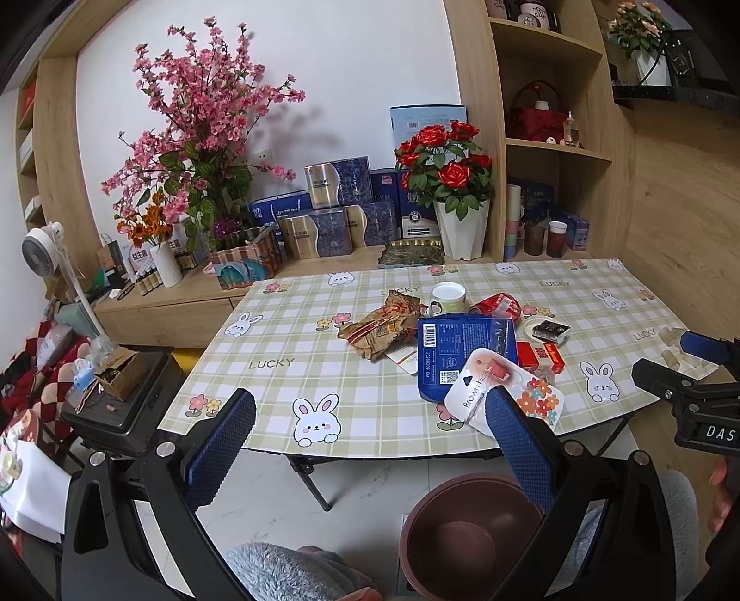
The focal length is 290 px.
The estimated depth of pixel (430, 503) from the camera is 40 centimetres.
Of the two, pixel (538, 472) and pixel (191, 320), the farther is pixel (191, 320).
From pixel (292, 152) to pixel (191, 320) it is 78 centimetres.
The distance from the camera to pixel (343, 387) is 45 centimetres.
The straight-line distance between pixel (434, 232) and pixel (430, 503) is 90 centimetres.
The camera sees pixel (291, 107) at a depth of 89 centimetres.
